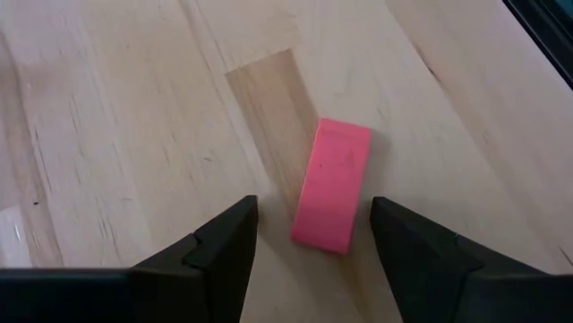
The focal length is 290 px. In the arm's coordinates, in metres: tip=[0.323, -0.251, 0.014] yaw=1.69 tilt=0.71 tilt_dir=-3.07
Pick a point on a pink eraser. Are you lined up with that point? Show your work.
Pink eraser: at (331, 185)
Spot straight below the gripper: (315, 214)
Error right in the image ≈ 0.005 m
Error up in the image ≈ 0.008 m
Image right, in the arm's axes = (cos(yaw), sin(yaw)) = (cos(1.69), sin(1.69)) = (-0.119, 0.993)
Image up, in the arm's axes = (-sin(yaw), cos(yaw)) = (-0.993, -0.119)
Move = error right · image right + error up · image up = 0.005 · (-0.119, 0.993) + 0.008 · (-0.993, -0.119) = (-0.009, 0.004) m
New position = tip + move = (0.323, -0.251) + (-0.009, 0.004) = (0.314, -0.247) m
Length of the move = √((-0.009)² + 0.004²) = 0.010 m
Lined up (within 0.02 m)? 0.010 < 0.02, so yes
